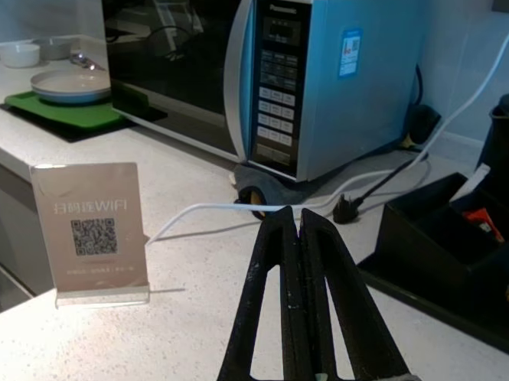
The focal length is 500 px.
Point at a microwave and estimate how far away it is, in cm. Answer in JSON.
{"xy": [262, 59], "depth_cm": 69.6}
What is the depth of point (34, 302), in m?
0.545
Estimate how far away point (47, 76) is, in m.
1.117
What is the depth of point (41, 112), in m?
1.000
